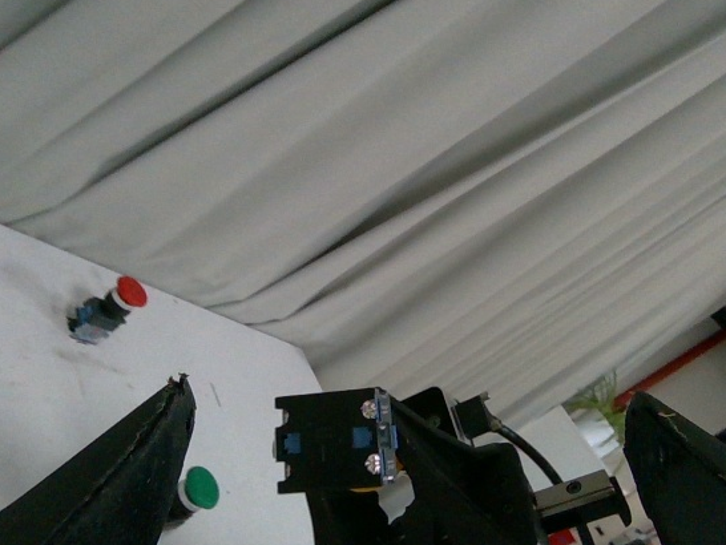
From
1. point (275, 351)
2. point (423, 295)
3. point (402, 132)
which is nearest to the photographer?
point (402, 132)

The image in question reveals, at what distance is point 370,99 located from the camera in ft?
2.015

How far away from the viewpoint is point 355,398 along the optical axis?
0.174m

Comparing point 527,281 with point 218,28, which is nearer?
point 218,28

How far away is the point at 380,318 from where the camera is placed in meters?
1.112

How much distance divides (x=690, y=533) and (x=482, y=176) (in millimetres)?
767

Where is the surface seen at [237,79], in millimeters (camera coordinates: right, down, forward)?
(-117, -179, 488)

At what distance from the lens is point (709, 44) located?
0.784m

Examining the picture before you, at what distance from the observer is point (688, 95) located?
863 millimetres

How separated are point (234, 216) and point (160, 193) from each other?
0.120 meters

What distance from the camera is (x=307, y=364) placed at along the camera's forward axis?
43.63 inches

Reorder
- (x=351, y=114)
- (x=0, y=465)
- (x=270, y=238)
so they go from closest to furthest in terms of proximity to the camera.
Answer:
(x=0, y=465), (x=351, y=114), (x=270, y=238)

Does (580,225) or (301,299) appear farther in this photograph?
(580,225)

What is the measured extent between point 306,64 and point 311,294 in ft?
1.509

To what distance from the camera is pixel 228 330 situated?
0.871 metres

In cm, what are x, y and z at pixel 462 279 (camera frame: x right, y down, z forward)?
(20.3, 1.5, 109.5)

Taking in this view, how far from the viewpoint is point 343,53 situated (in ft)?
1.729

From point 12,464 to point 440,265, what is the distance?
793 millimetres

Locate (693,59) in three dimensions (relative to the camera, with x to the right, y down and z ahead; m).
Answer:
(0.510, -0.330, 0.821)

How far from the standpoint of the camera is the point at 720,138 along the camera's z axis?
3.577 ft

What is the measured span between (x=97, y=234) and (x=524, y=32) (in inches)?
21.74

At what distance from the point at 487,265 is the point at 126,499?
3.439 feet

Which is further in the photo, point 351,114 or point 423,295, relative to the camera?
point 423,295
